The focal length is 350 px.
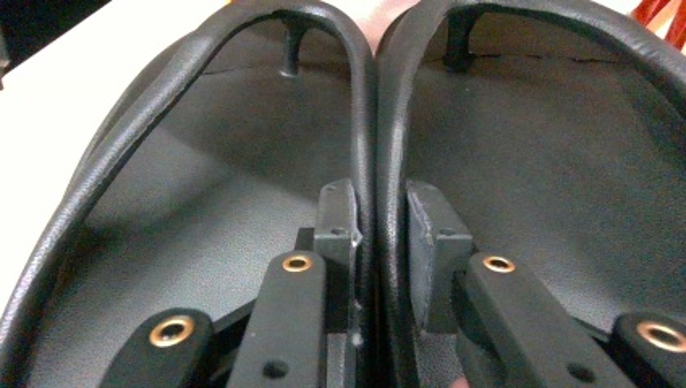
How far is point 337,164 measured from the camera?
16.2 centimetres

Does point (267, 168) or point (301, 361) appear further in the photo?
point (267, 168)

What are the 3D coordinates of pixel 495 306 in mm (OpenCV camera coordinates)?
(26, 19, 60)

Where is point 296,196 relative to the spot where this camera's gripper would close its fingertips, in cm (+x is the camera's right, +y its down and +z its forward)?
(-2.8, -0.5, 3.8)

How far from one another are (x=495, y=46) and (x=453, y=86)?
0.119 feet

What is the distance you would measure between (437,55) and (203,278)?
166 mm

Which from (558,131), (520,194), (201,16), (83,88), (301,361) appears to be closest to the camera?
(301,361)

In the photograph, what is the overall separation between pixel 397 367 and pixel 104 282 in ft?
0.367

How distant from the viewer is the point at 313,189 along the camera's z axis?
0.152 metres

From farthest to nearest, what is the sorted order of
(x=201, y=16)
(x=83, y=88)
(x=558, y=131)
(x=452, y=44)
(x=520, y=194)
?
(x=201, y=16)
(x=83, y=88)
(x=452, y=44)
(x=558, y=131)
(x=520, y=194)

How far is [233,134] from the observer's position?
17.4 centimetres

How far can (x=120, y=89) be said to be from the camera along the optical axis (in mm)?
290

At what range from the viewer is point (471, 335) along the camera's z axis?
6.7 cm

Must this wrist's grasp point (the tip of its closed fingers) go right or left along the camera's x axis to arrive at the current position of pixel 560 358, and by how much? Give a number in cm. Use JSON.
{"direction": "right", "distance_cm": 2.2}

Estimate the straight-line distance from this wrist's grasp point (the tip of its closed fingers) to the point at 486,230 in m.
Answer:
0.049

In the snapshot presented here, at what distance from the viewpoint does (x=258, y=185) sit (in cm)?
15.6

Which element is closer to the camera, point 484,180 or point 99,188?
point 99,188

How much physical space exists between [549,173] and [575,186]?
11 millimetres

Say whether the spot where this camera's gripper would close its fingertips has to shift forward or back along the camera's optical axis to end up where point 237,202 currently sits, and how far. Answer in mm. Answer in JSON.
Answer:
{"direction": "forward", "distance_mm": 37}

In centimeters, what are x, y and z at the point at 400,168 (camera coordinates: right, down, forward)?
(1.5, -0.7, 9.4)

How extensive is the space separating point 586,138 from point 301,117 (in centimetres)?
13.8

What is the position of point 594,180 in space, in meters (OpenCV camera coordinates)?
(0.108, -0.006, 0.149)

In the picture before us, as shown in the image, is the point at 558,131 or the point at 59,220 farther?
the point at 558,131

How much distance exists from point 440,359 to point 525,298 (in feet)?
0.116

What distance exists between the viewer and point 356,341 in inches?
3.27

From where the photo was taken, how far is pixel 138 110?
110mm

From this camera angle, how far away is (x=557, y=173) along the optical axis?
153 mm
